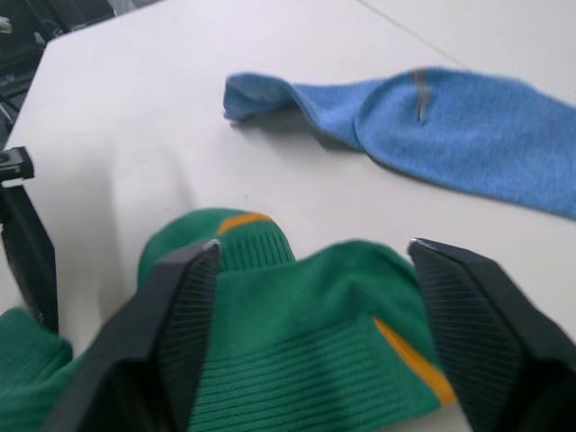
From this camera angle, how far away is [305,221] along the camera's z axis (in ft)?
0.624

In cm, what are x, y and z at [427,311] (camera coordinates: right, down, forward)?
(3.8, 2.6, 9.6)

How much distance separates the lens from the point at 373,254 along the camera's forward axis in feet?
0.517

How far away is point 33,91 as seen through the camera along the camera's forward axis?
39.3 cm

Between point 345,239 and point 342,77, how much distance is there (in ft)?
0.506

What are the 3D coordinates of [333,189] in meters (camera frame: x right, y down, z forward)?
(0.026, -0.015, 0.202)

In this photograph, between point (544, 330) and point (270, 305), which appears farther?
point (270, 305)

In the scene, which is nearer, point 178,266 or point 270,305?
point 178,266

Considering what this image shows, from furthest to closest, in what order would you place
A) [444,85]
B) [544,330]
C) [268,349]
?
[444,85], [268,349], [544,330]

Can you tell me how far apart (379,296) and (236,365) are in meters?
0.065

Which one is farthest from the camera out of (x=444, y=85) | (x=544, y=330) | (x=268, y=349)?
(x=444, y=85)

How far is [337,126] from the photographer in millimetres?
224

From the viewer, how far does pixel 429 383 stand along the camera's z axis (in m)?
0.125

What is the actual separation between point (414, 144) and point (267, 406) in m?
0.158

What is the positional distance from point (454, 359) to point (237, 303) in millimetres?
100

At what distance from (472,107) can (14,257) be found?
24.8 cm

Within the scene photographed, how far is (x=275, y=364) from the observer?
0.138m

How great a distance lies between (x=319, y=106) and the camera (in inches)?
9.91

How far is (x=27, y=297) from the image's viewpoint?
0.138m

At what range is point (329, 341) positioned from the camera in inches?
5.51

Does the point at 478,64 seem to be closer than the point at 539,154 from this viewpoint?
No

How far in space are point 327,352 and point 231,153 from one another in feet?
0.502

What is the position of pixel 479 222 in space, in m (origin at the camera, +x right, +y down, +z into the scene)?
(0.093, 0.003, 0.169)
